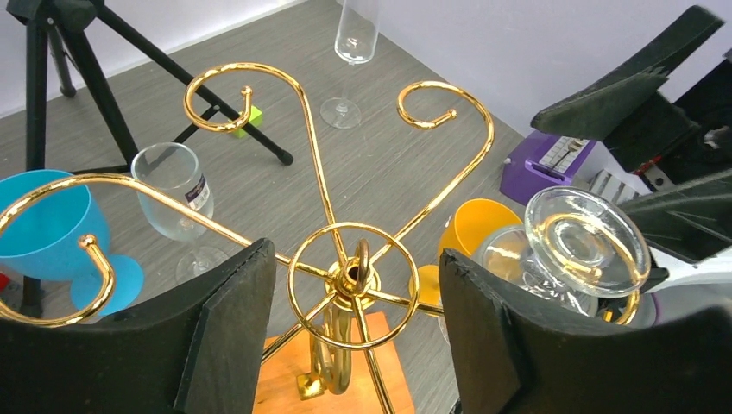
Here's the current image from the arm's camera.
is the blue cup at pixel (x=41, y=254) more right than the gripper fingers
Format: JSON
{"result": false}

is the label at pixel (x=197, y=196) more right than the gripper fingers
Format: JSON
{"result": false}

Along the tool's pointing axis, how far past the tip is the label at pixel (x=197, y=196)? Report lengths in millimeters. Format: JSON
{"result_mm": 121}

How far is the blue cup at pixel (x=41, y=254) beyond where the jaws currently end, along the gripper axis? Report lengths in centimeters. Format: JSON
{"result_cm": 7.7}

